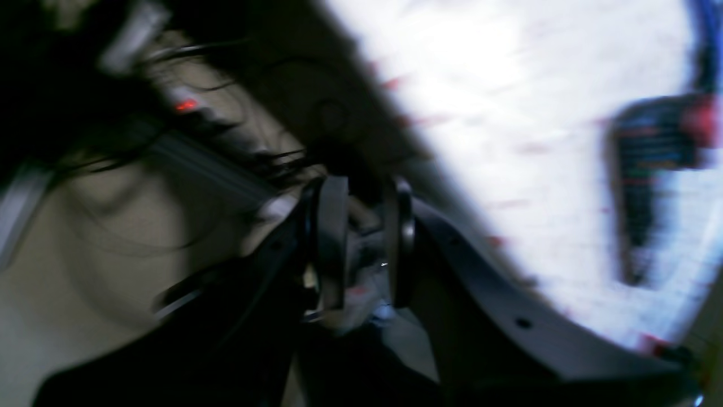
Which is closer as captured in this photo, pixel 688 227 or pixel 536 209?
pixel 536 209

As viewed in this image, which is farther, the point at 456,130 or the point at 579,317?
the point at 579,317

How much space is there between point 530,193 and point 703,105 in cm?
18.2

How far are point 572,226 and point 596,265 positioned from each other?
0.208 feet

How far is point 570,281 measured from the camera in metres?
0.258

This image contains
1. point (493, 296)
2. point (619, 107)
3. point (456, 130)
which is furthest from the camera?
point (619, 107)

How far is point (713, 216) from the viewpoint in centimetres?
39.0

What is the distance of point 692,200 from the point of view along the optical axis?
13.96 inches

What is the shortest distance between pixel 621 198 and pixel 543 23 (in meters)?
0.169

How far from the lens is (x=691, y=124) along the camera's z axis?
0.810ft

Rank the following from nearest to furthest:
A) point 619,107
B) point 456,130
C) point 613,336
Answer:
point 456,130 < point 619,107 < point 613,336

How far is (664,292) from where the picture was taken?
0.372 m

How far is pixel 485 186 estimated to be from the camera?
19.1cm

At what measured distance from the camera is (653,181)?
0.250 meters

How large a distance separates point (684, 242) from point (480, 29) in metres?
0.410

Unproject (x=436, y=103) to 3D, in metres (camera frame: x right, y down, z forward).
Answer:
(0.038, -0.052, 0.160)

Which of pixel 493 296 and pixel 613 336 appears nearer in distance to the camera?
pixel 493 296

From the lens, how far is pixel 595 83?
21.8 centimetres

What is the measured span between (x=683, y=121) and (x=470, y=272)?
0.304 meters

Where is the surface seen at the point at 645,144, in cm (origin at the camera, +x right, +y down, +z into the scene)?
(22.0, -4.6, 23.8)

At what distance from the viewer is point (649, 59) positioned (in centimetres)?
24.3

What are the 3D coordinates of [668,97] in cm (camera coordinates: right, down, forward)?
(26.2, -9.1, 26.1)

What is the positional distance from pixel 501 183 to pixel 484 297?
0.153 metres
